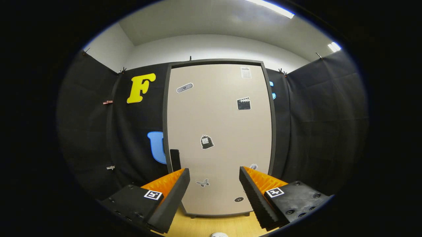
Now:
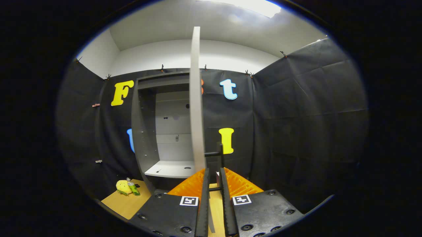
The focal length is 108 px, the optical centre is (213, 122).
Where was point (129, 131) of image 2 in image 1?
[150, 134]
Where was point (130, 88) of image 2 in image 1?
[151, 82]
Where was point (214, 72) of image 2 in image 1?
hidden
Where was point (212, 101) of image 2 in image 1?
hidden
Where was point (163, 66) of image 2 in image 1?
[190, 58]
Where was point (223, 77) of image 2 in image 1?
hidden
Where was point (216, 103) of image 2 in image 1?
hidden
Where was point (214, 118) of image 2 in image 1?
hidden
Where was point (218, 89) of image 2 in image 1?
hidden
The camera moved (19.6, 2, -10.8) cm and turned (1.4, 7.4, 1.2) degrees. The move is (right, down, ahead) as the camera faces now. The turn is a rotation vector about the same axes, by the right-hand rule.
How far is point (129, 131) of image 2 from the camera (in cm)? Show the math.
Same point in image 1: (150, 134)
Lens distortion: too large to triangulate
Estimated depth ~ 80.0 cm
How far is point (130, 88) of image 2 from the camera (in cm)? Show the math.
Same point in image 1: (151, 82)
Lens distortion: too large to triangulate
Estimated depth ~ 84.1 cm
